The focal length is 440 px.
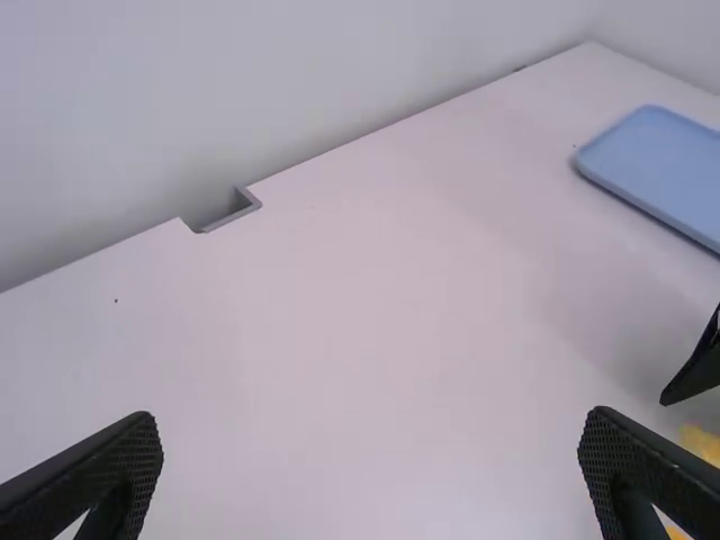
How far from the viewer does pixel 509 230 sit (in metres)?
0.425

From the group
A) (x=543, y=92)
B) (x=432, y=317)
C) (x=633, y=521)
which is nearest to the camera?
(x=633, y=521)

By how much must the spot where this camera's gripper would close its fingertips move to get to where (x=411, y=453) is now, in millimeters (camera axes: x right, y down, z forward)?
(25, 77, 176)

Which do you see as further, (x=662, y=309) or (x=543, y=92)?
(x=543, y=92)

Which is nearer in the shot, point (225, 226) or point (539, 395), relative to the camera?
point (539, 395)

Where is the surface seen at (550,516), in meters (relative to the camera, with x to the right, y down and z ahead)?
(0.107, 0.144, 0.258)

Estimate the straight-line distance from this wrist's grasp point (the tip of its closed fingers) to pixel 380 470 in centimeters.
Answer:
18.6

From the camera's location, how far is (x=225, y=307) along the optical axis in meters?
0.321

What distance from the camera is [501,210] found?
0.442 m

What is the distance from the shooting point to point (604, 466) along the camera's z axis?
3.37 inches

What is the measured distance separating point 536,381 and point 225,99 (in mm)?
334

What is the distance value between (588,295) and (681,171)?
28.2 cm

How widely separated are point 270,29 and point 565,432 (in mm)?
379

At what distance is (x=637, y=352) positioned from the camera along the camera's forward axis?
1.146 ft

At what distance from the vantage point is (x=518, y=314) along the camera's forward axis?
14.06 inches

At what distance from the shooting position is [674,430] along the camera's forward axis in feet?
1.011

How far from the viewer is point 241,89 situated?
14.63 inches

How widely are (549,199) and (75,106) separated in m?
0.428

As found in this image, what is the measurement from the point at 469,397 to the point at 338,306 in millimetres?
116

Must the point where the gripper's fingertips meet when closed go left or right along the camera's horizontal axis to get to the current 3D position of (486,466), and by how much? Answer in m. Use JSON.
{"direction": "right", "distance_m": 0.073}

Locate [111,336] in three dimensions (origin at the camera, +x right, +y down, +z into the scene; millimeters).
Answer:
(-173, 42, 293)

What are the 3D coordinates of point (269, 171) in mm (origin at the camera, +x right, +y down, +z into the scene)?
(-103, -105, 451)

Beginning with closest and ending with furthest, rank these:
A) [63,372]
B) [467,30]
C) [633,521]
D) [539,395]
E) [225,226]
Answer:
[633,521] → [63,372] → [539,395] → [225,226] → [467,30]

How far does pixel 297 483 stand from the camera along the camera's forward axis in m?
0.250

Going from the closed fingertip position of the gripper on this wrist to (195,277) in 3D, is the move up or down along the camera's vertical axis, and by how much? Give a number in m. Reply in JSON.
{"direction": "up", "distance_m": 0.032}

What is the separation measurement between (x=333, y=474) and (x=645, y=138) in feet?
1.906

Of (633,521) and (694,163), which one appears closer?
(633,521)
